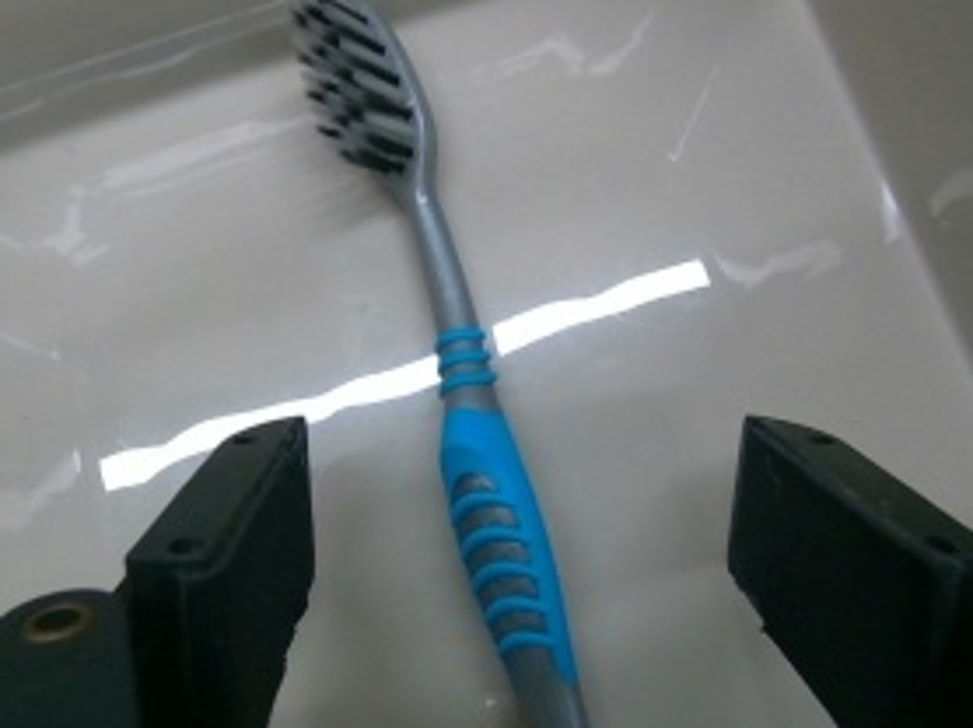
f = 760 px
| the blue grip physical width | 1.2 centimetres |
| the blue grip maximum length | 3.4 centimetres |
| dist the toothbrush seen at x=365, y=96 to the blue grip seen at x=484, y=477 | 6.6 centimetres |
